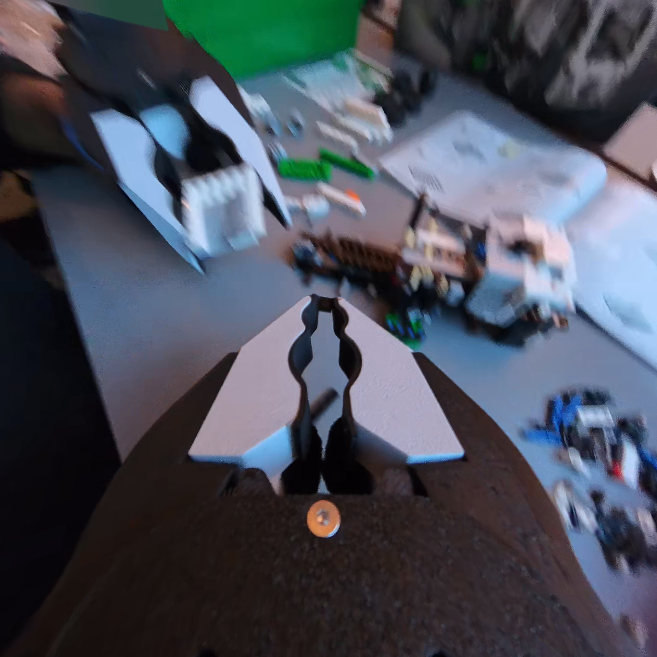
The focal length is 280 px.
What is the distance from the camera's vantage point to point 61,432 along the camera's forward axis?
0.590ft

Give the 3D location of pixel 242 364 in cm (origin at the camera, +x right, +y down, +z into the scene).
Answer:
(-2.8, 1.2, 9.0)

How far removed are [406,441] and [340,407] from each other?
14.1 centimetres

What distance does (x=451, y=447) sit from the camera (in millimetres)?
65

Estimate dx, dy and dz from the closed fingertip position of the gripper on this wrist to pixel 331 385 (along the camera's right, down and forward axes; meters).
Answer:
(0.003, 0.059, 0.058)

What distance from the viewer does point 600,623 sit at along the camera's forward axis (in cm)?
4.1

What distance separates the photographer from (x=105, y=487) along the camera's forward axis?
0.600ft

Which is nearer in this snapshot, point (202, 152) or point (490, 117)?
point (202, 152)

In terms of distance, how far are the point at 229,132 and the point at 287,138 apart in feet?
0.626

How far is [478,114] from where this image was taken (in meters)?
0.379

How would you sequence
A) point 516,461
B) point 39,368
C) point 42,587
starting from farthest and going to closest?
point 39,368 → point 42,587 → point 516,461

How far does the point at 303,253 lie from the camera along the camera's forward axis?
24.3cm

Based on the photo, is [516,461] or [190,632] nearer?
[190,632]

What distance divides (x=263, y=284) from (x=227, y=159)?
9.9 centimetres

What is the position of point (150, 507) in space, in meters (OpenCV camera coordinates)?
(-0.035, 0.036, 0.055)

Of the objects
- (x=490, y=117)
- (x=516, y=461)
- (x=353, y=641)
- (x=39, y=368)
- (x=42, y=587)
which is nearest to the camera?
(x=353, y=641)

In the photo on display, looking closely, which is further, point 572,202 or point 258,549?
point 572,202

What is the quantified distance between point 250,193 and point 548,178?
31.3 centimetres

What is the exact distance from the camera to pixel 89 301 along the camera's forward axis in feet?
0.772

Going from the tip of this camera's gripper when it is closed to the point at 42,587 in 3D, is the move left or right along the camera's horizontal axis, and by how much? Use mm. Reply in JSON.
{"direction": "left", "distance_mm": 154}

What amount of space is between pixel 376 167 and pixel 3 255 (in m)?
0.353

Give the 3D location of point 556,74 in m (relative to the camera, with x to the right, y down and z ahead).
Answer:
(0.282, -0.315, 0.341)

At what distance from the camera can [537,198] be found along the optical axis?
27.6 cm

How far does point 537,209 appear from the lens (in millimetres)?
269

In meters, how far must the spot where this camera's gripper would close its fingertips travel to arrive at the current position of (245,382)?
0.079

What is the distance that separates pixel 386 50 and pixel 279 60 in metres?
0.184

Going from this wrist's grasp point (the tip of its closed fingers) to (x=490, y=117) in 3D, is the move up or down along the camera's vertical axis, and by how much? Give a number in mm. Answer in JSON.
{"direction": "up", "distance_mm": 272}
